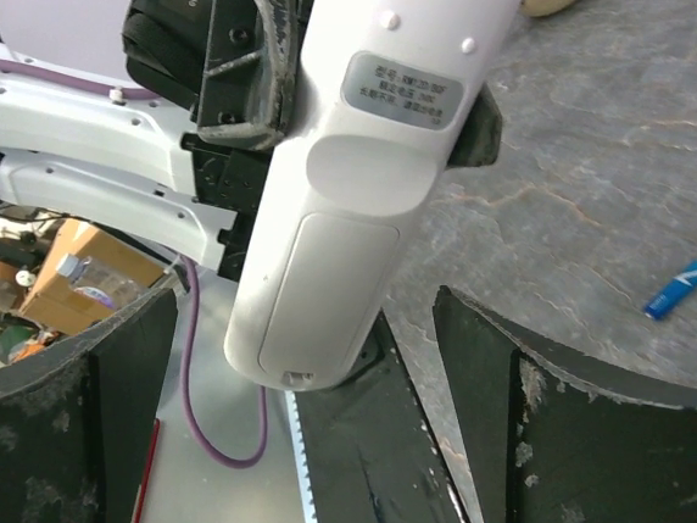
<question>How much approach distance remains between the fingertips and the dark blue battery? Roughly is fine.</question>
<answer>73 mm</answer>
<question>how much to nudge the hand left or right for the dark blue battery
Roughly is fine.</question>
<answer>224 mm right</answer>
